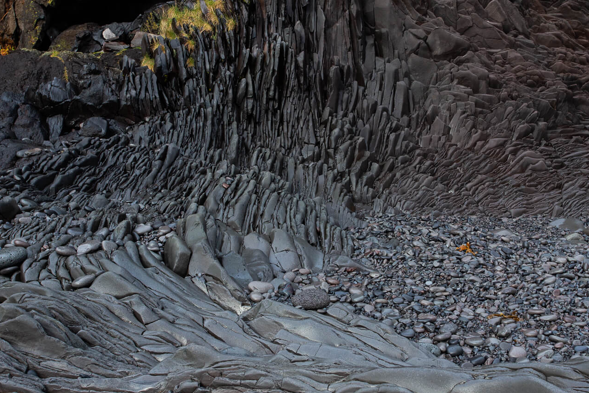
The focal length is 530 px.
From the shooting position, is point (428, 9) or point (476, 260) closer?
point (476, 260)

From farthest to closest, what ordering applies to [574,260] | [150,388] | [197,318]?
[574,260] > [197,318] > [150,388]

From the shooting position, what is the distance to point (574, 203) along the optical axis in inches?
337

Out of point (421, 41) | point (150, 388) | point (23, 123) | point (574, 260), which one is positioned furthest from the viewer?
point (421, 41)

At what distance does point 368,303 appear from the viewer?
5.63 m

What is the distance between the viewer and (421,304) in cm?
550

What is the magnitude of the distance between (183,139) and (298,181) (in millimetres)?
1724

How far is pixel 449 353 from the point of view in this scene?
15.3 feet

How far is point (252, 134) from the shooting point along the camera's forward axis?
26.0ft

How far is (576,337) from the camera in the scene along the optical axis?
4673mm

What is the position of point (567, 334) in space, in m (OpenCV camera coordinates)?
(2.58, 1.31, 4.74)

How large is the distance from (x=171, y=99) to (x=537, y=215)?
6.13m

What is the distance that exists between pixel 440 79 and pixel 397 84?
0.91 m

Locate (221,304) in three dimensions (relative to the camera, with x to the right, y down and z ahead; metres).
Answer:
(-0.74, 1.12, 5.59)

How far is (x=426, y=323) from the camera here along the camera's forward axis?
5.17m

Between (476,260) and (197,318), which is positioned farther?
(476,260)

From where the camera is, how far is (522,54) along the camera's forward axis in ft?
31.8

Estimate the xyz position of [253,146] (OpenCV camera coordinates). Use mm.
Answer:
(-578, -737, 7852)

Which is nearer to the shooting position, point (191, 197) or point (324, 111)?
point (191, 197)

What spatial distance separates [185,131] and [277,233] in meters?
2.19

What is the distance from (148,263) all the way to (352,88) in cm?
457

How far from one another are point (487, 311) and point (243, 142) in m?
4.20

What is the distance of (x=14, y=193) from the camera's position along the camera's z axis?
6738mm
